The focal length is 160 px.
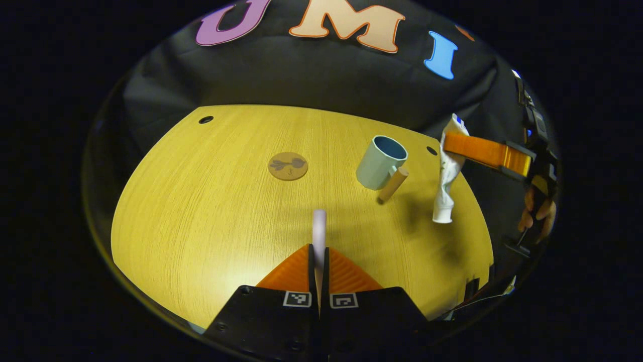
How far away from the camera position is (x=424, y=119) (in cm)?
60.0

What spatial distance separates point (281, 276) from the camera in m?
0.09

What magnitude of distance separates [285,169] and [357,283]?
29.9cm

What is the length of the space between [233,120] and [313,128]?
0.27 meters

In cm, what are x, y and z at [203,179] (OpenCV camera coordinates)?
(-24.3, -1.1, 27.1)

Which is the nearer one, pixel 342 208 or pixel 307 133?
pixel 342 208

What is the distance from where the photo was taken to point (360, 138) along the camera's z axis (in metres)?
0.51

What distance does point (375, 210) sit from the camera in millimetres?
320

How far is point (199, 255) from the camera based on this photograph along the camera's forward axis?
0.588ft

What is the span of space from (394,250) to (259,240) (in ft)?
0.81

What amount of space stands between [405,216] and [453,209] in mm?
241

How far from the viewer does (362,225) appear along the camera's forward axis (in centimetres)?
29.1

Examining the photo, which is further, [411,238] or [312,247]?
[411,238]

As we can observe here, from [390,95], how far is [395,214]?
1.735 ft

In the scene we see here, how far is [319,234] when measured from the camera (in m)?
0.14

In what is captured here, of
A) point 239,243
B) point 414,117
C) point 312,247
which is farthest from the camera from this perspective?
point 414,117

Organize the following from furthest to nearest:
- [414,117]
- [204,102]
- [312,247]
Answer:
[414,117] → [204,102] → [312,247]

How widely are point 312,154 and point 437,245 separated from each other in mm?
413

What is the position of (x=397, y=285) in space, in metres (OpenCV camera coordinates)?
(0.141, 0.211, 0.213)

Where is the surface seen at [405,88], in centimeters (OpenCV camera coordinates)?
(34.1, -43.2, 47.0)

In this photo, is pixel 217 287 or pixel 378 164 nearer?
pixel 217 287

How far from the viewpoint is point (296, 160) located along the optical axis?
1.217 feet

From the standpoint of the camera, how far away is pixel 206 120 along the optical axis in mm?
396
